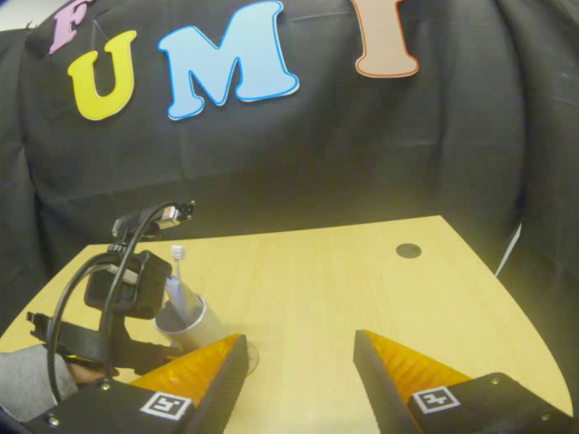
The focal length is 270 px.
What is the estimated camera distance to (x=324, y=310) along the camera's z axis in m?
0.404

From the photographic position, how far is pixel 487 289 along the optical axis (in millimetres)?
360

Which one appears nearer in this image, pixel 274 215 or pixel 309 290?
pixel 309 290

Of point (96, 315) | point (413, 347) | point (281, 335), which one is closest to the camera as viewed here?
point (413, 347)

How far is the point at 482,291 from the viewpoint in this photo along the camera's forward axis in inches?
14.19

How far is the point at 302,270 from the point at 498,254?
64.4 centimetres

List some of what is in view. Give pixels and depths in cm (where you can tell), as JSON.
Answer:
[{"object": "tabletop", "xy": [329, 289], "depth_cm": 45.1}, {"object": "cup", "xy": [190, 323]}]

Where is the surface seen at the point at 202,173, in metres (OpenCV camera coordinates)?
(-0.224, -0.128, 0.653)

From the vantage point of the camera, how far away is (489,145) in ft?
1.674

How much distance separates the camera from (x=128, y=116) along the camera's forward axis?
60.4 cm

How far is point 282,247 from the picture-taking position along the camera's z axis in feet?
2.023

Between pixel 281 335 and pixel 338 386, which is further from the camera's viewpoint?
pixel 281 335

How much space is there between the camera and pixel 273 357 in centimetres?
32.2

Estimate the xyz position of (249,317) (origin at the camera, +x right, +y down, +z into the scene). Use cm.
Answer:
(-6.7, 18.7, 40.8)

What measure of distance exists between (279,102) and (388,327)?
543mm

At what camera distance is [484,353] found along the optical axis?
0.810ft

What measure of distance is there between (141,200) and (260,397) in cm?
68.2

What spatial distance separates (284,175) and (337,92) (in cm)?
25.1
